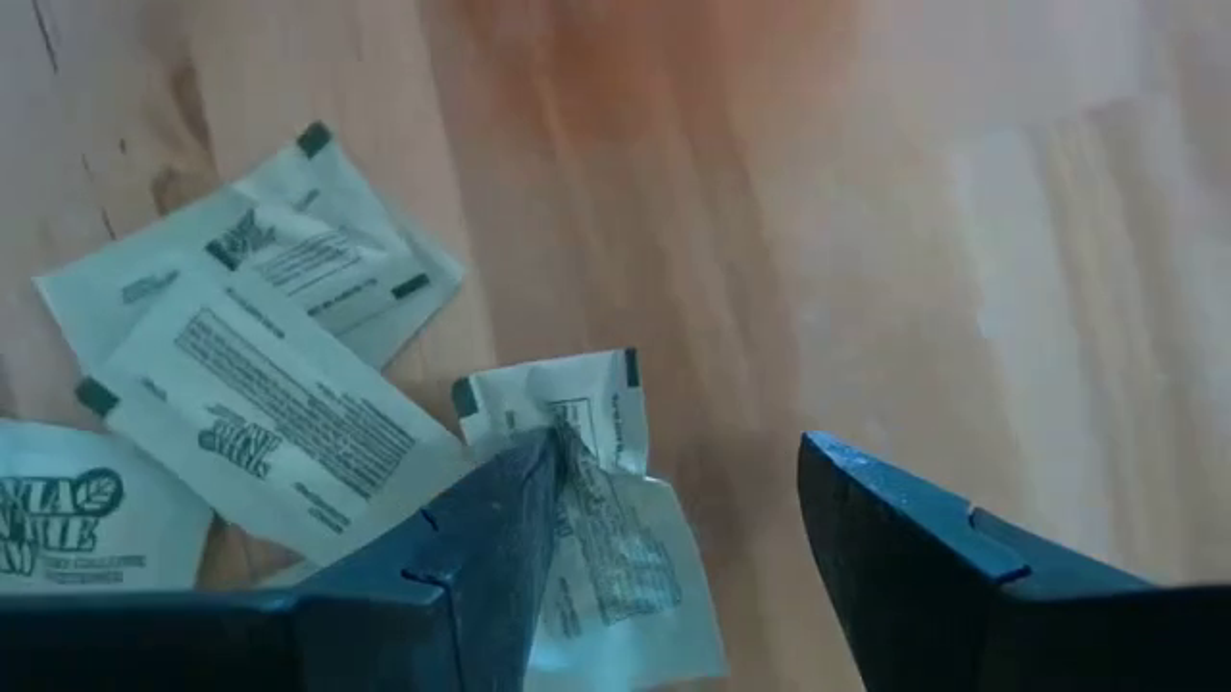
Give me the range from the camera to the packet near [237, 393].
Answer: 4.4 inches
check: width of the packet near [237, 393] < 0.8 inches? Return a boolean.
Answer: false
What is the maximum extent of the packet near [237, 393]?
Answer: 2.1 inches
